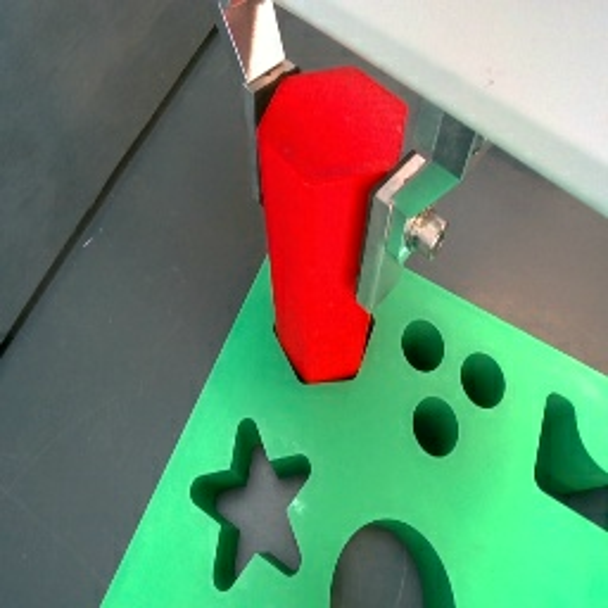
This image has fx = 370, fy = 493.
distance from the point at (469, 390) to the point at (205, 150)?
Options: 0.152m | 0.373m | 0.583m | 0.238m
0.238m
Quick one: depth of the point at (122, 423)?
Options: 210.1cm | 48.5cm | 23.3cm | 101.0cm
23.3cm
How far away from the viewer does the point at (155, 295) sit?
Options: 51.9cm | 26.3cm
26.3cm
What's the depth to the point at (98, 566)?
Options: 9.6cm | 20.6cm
20.6cm
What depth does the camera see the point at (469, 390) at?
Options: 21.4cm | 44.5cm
21.4cm
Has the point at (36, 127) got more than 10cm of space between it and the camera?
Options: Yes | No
Yes
